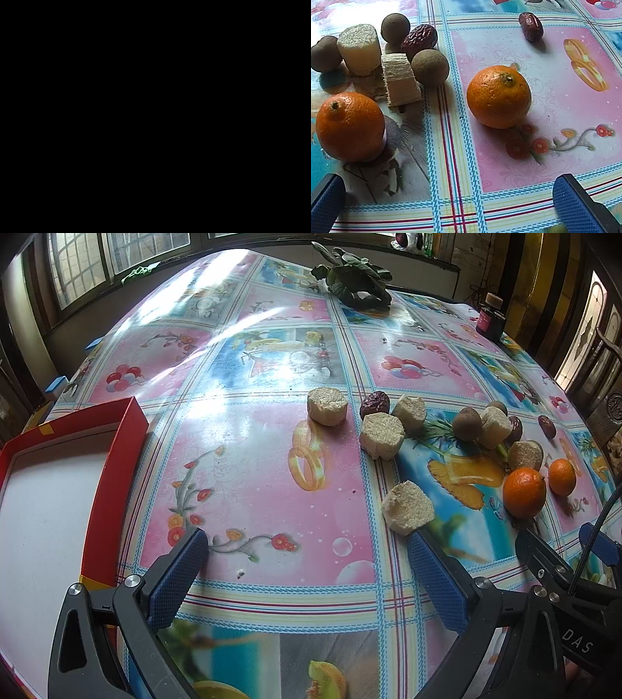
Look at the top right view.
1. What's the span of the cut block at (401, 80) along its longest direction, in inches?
1.1 inches.
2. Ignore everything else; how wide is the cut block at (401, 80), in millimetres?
16 millimetres.
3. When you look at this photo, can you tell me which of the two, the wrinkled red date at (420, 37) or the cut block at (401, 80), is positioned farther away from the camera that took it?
The wrinkled red date.
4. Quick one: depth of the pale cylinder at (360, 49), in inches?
5.4 inches.
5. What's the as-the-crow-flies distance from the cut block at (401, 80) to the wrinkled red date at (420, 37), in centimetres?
4.4 centimetres.
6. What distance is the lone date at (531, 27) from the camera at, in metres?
0.168 metres.
